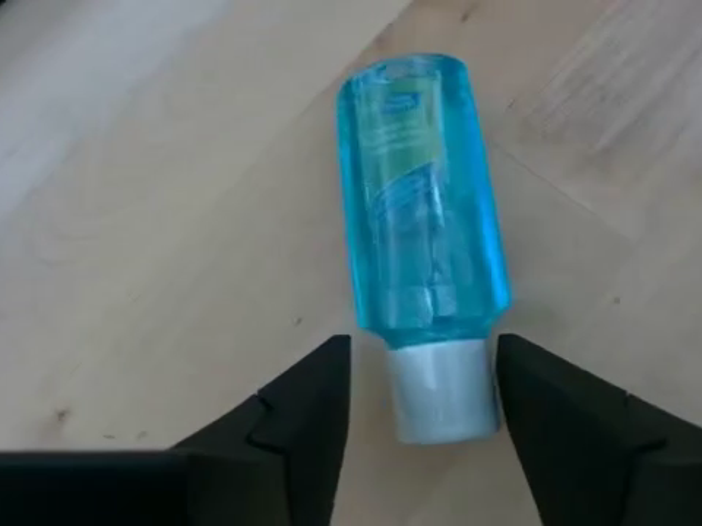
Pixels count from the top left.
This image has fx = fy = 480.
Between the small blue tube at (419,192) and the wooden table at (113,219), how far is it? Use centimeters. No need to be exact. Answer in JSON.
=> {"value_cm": 9}
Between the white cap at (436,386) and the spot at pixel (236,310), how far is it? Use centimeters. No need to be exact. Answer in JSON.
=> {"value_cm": 6}
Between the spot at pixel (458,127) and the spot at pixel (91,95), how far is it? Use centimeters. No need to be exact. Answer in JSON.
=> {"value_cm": 12}
